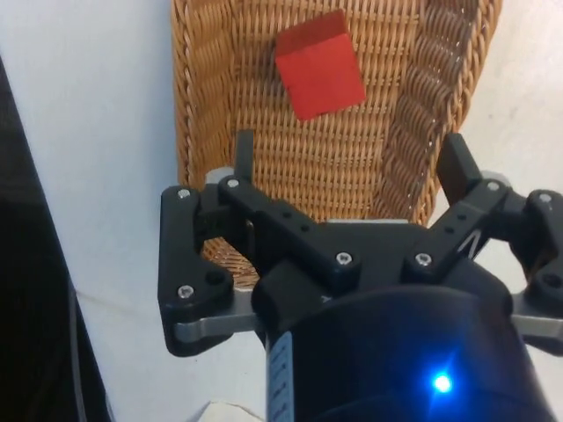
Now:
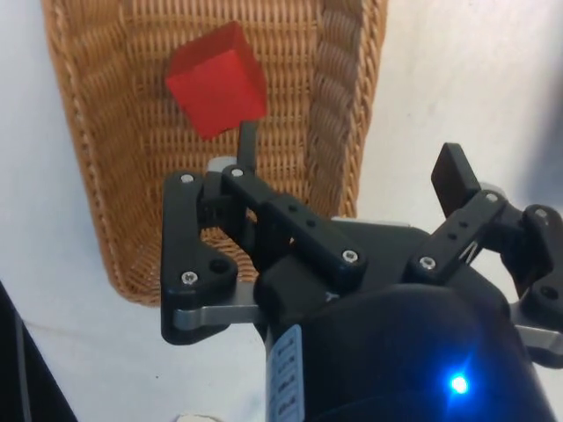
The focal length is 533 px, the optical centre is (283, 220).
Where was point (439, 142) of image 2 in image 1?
[514, 144]
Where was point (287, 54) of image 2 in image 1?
[384, 45]
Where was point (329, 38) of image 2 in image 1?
[430, 32]
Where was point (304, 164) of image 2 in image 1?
[381, 157]
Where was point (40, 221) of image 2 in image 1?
[113, 193]
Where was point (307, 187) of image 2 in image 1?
[380, 180]
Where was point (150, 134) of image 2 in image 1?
[238, 115]
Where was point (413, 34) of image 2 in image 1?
[506, 37]
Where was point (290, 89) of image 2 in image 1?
[381, 80]
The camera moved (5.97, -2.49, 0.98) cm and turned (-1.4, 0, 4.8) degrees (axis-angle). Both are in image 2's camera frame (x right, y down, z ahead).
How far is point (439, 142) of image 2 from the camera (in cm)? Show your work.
Same point in image 1: (514, 144)
Lens distortion: small
With the camera's turn undone = (514, 144) rotated by (1.4, 0, -4.8) degrees = (507, 111)
Shift in x = 507 - 439 = 68 px
Pixels from centre = 507 - 283 = 224 px
Depth = (focal length · move right - pixels from centre · move ahead) / shift = (533 · 5.97 - 224 · 0.98) / 68 = (3182.01 - 219.52) / 68 = 2962.49 / 68 = 43.6 cm
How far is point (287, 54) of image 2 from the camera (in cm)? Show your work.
Same point in image 1: (384, 45)
Lens distortion: small
With the camera's turn undone = (384, 45) rotated by (1.4, 0, -4.8) degrees = (369, 23)
Shift in x = 369 - 287 = 82 px
Pixels from centre = 369 - 283 = 86 px
Depth = (focal length · move right - pixels from centre · move ahead) / shift = (533 · 5.97 - 86 · 0.98) / 82 = (3182.01 - 84.28) / 82 = 3097.73 / 82 = 37.8 cm
